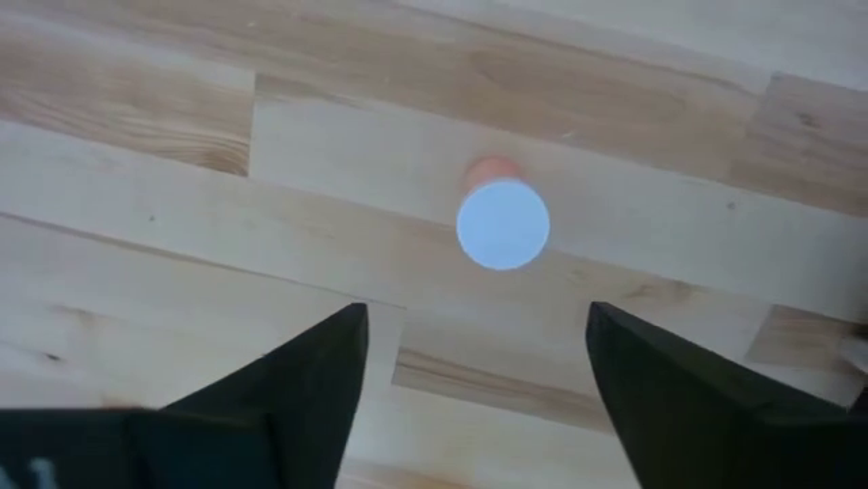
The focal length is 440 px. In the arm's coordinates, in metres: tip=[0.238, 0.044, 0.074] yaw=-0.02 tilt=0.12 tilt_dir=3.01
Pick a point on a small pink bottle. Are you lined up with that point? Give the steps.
Small pink bottle: pixel (503, 220)
Going straight down, the gripper lands at: (483, 278)
Gap right in the image ≈ 0.006 m
Gap up in the image ≈ 0.018 m
Image right, in the arm's axes = (cos(yaw), sin(yaw)) = (cos(-0.02), sin(-0.02)) = (1.000, -0.020)
Image up, in the arm's axes = (-sin(yaw), cos(yaw)) = (0.020, 1.000)
Move = gap right × image right + gap up × image up = 0.006 × (1.000, -0.020) + 0.018 × (0.020, 1.000) = (0.006, 0.018) m
New position = tip + move = (0.238, 0.044) + (0.006, 0.018) = (0.244, 0.062) m
Length of the move = √(0.006² + 0.018²) = 0.019 m
Lined up (within 0.02 m)? 0.019 < 0.02, so yes
